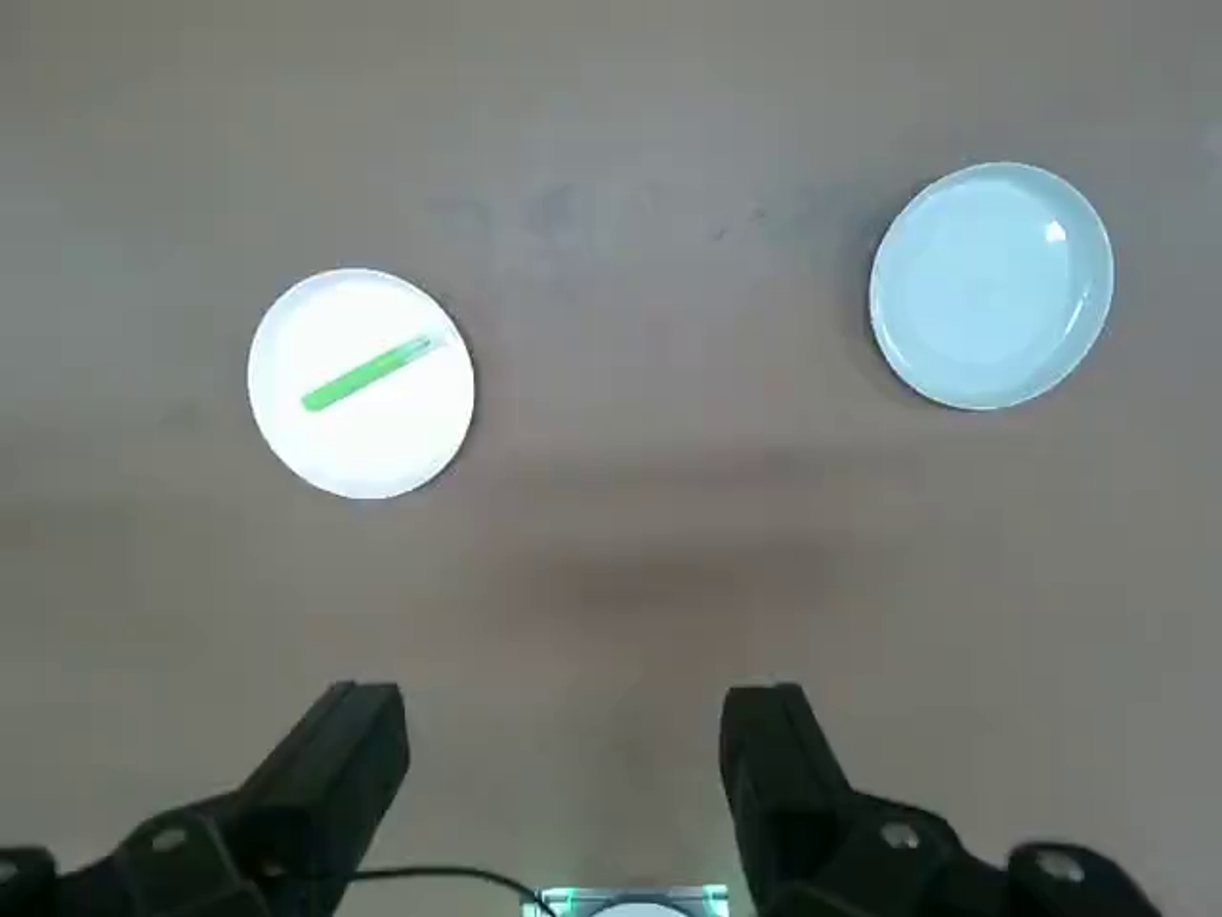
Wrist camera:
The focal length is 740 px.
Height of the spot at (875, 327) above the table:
15 mm
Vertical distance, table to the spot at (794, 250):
0 mm
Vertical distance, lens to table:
604 mm
